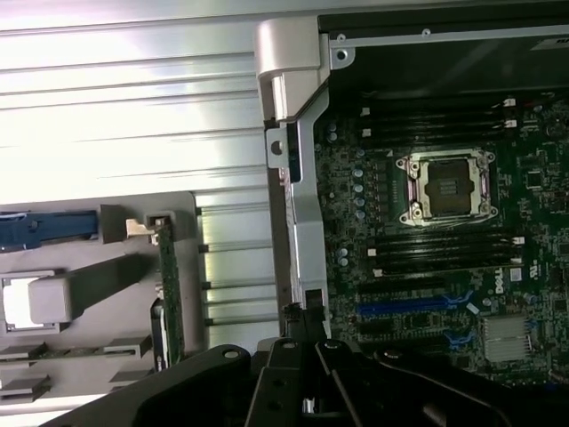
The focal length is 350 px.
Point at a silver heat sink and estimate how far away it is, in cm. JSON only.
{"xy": [509, 338], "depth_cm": 35.1}
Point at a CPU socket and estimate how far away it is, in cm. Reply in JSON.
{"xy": [445, 188], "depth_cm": 34.9}
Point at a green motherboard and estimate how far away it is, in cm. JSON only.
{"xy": [532, 213], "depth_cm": 35.4}
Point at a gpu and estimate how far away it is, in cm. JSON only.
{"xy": [167, 285], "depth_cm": 29.7}
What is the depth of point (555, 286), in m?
0.36
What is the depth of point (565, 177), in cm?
35.4
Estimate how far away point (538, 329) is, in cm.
35.8
